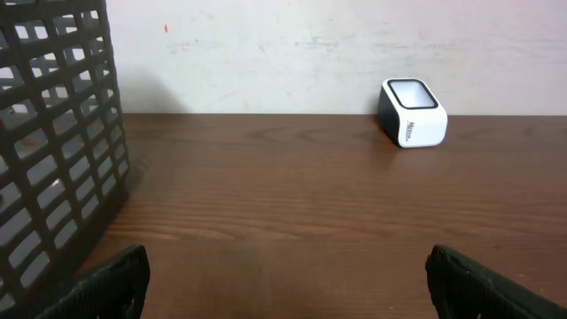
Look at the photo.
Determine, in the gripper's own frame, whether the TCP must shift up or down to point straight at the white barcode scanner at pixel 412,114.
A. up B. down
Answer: B.
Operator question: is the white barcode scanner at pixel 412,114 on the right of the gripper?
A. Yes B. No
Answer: A.
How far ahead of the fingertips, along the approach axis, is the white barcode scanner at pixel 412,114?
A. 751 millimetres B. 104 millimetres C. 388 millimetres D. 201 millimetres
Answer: C.
